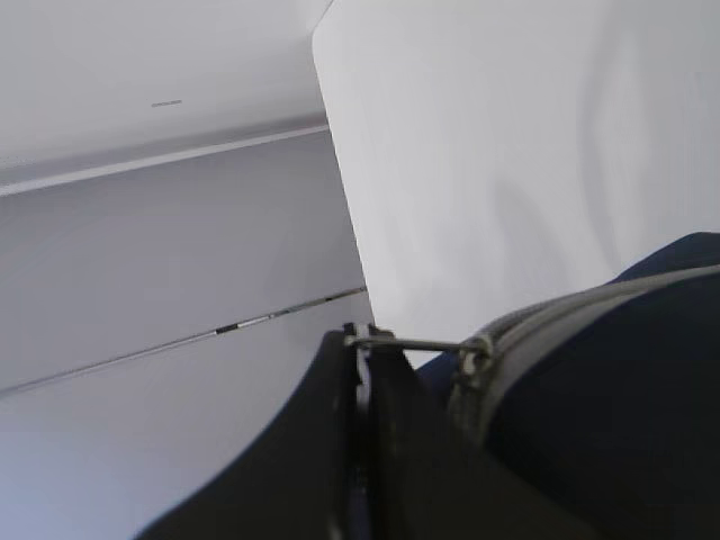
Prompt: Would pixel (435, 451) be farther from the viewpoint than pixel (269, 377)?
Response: no

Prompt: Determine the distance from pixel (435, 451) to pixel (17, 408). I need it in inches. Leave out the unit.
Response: 49.7

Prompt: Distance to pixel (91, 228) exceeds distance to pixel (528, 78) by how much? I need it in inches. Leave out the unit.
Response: 31.6

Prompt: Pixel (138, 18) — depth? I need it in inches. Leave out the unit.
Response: 22.1

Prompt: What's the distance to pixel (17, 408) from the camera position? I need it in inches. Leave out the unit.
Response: 43.0

